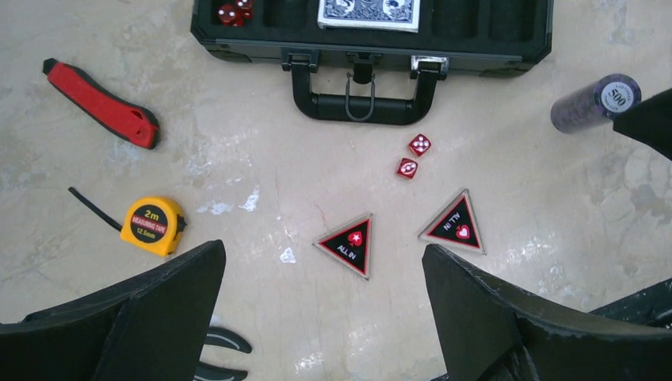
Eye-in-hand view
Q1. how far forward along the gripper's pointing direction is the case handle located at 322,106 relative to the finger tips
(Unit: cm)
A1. 21.5 cm.

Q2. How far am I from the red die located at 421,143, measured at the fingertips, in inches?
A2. 9.0 in.

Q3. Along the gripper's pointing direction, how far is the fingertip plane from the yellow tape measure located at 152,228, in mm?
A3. 127 mm.

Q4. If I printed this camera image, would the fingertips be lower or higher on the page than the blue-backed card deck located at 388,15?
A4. Lower.

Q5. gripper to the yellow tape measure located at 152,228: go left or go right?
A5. Left.

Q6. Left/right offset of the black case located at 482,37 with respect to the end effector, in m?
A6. 0.136 m right.

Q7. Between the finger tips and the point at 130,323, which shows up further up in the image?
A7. The finger tips.

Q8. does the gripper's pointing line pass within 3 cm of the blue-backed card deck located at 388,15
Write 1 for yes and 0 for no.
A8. 0

